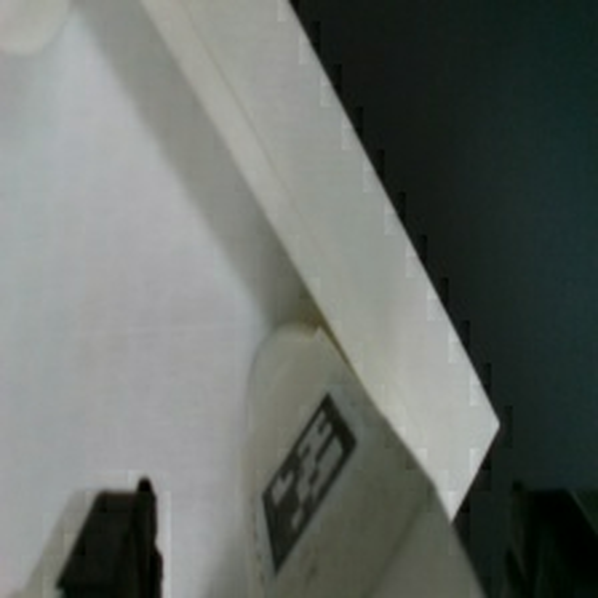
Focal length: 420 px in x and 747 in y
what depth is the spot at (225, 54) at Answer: Around 4.3 inches.
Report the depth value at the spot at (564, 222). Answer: Around 6.6 inches.
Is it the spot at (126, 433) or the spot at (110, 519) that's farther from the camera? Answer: The spot at (126, 433).
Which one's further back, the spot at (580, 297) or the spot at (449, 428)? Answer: The spot at (580, 297).
